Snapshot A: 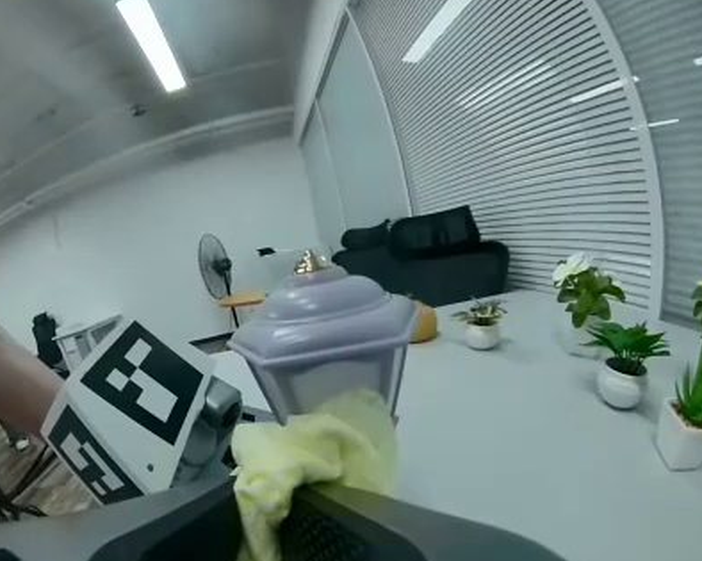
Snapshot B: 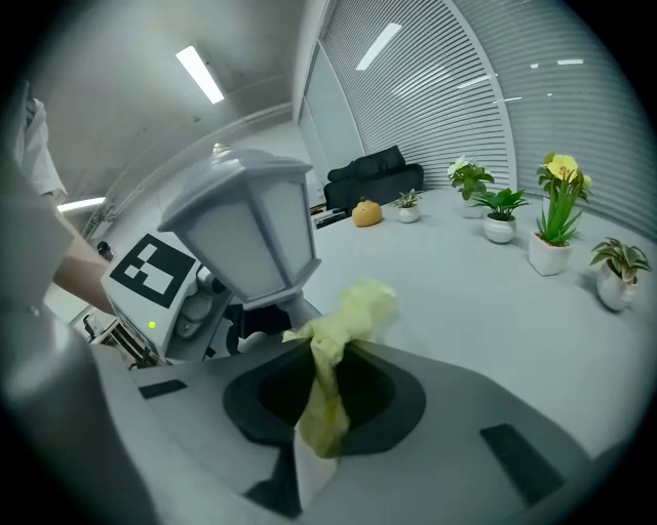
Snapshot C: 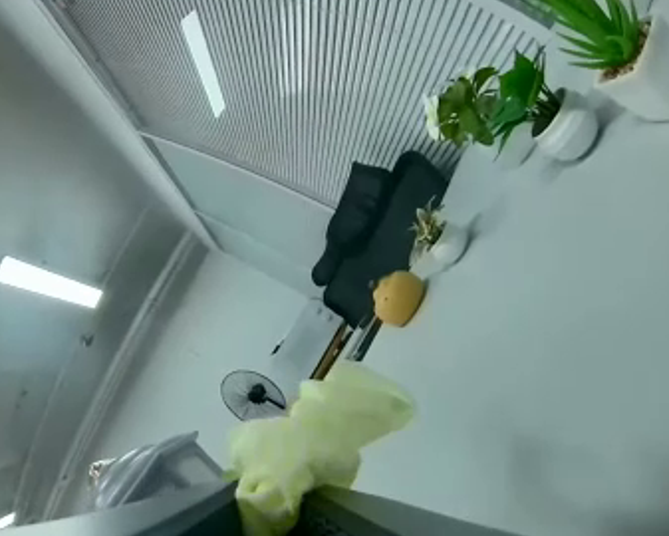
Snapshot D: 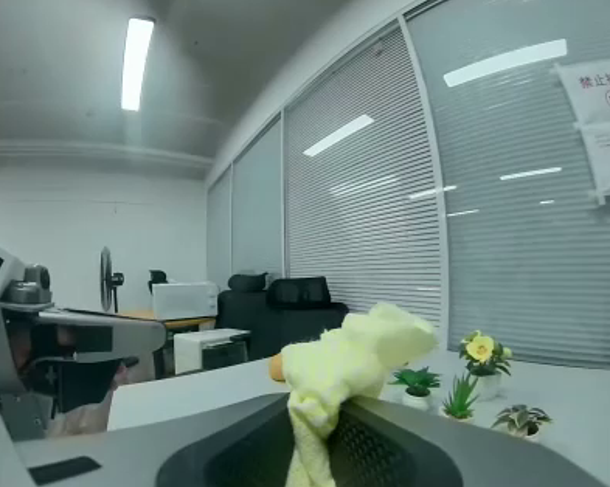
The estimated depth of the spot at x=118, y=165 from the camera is 3.0 metres.
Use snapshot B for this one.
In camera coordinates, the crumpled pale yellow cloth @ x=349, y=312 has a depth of 0.1 metres.
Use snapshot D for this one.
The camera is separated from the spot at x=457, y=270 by 0.8 metres.
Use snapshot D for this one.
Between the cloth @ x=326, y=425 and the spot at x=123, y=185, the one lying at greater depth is the spot at x=123, y=185.
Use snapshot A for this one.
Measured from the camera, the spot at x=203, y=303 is 3.3 metres away.
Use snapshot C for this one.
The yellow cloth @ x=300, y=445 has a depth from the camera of 0.1 metres.
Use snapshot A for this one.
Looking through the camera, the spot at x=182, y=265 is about 3.2 metres away.
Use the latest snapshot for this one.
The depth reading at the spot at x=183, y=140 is 3.2 metres.
